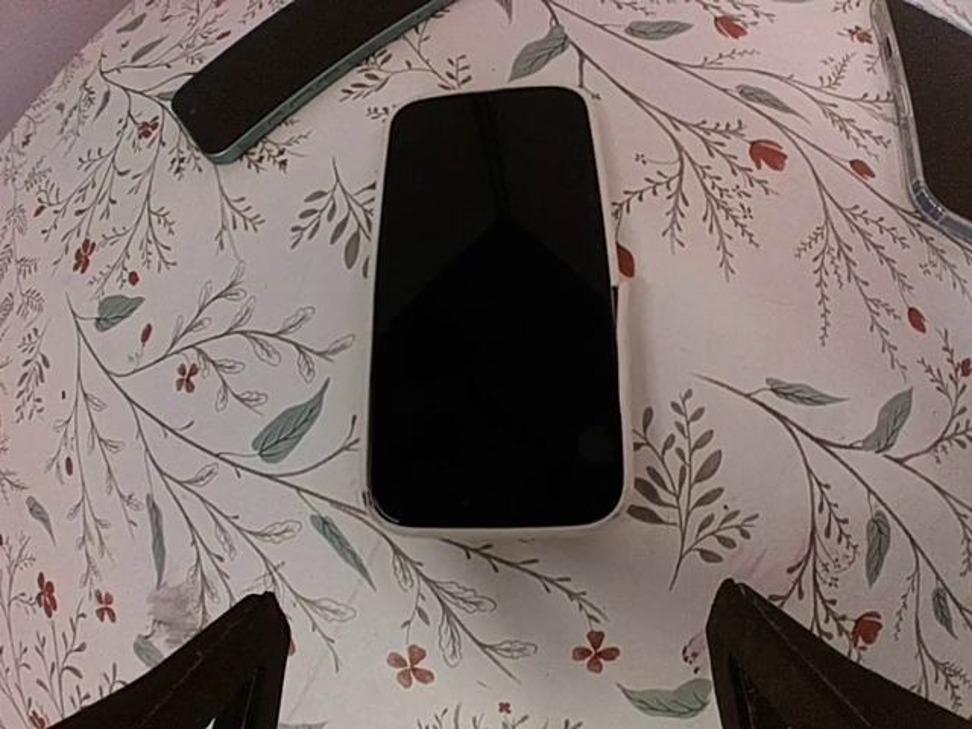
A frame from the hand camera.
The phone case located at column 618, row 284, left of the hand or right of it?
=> right
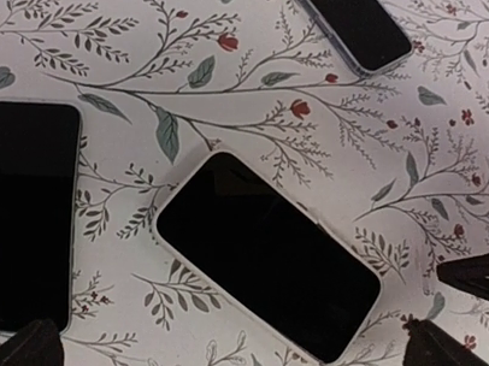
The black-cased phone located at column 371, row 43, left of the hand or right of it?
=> right
